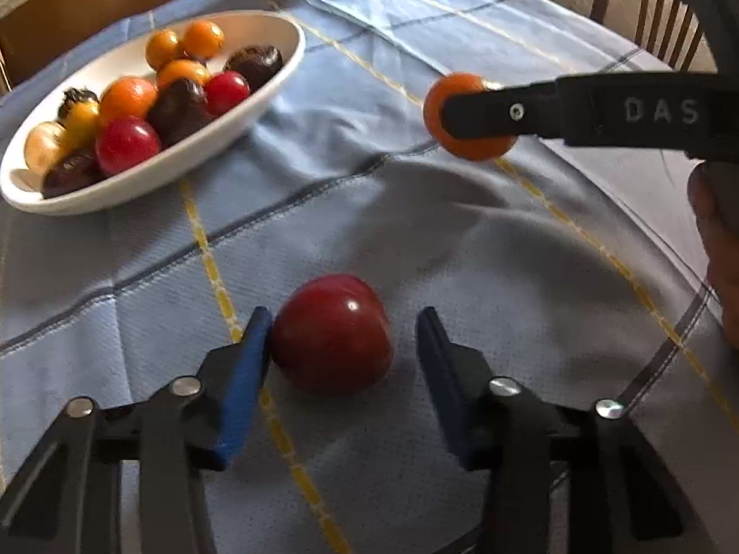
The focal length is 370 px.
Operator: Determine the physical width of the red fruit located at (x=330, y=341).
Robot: approx. 1.4 inches
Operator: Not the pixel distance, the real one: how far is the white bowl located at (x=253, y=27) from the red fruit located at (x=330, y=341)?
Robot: approx. 11.3 inches
